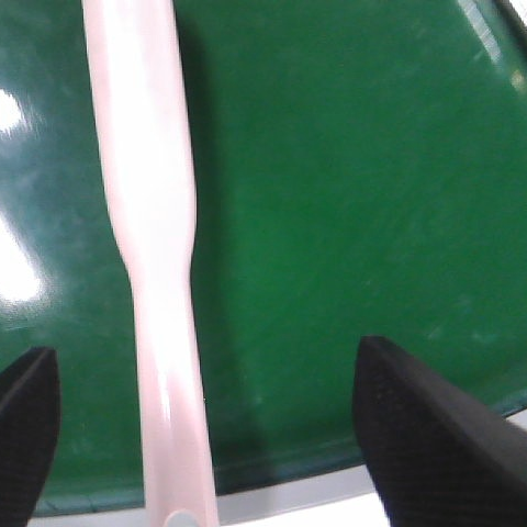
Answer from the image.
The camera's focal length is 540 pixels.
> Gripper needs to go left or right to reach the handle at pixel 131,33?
Should be left.
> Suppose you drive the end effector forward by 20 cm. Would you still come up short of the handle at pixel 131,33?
nope
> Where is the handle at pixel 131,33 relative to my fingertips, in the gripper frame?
The gripper should go 2.9 cm left, 7.2 cm up and 14.5 cm forward.
